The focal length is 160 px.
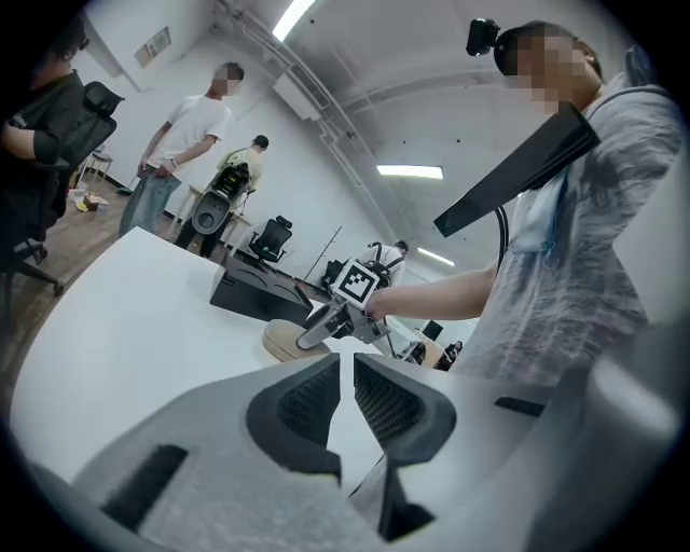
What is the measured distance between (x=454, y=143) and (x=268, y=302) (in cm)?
326.3

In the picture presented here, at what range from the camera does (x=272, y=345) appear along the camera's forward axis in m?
0.265

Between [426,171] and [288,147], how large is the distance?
249.3 cm

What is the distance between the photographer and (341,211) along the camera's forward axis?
378.1 centimetres

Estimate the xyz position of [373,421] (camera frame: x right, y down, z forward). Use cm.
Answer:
(1.7, 9.4, 8.4)

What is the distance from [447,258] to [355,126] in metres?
4.417

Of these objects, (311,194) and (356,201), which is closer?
(311,194)

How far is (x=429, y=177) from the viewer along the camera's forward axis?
6.481 feet

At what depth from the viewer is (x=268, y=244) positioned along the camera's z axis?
2.787 m

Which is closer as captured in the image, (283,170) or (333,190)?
(283,170)

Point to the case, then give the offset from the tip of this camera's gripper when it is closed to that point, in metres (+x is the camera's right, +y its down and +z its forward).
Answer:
(277, 337), offset (-0.136, 0.062, 0.165)

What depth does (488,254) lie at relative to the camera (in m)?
3.472

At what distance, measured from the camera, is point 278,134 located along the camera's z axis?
2.302 meters

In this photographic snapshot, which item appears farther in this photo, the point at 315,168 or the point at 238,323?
the point at 315,168

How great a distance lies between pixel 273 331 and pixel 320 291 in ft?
12.982

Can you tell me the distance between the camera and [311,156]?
2840mm

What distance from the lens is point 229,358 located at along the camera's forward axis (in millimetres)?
203

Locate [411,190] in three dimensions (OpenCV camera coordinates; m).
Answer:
(1.539, -2.048, 3.522)
